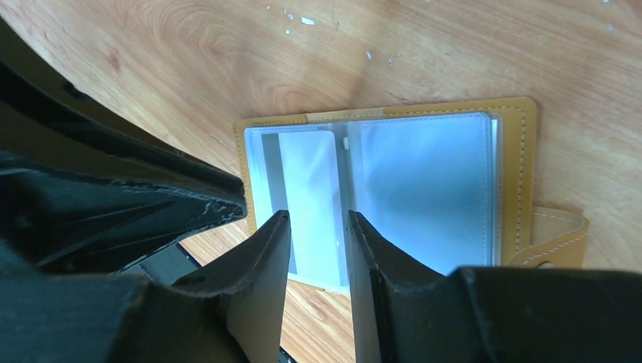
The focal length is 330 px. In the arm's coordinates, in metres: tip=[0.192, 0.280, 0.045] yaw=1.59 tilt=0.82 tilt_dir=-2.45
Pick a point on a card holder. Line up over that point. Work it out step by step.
Card holder: at (424, 165)
Spot straight below the gripper: (335, 202)
Error right in the image: about 0.043 m
Error up in the image: about 0.025 m
Image right, in the arm's axes = (cos(yaw), sin(yaw)) = (cos(1.59), sin(1.59)) = (-0.019, 1.000)
Image up, in the arm's axes = (-sin(yaw), cos(yaw)) = (-1.000, -0.019)
Move = error right * image right + error up * image up = 0.043 * (-0.019, 1.000) + 0.025 * (-1.000, -0.019) = (-0.026, 0.043) m
Target = tip + move = (0.192, 0.280) + (-0.026, 0.043) = (0.166, 0.323) m
Distance to move = sqrt((-0.026)^2 + 0.043^2) = 0.050 m
Lined up before moving (within 0.02 m)? 0.050 >= 0.02, so no
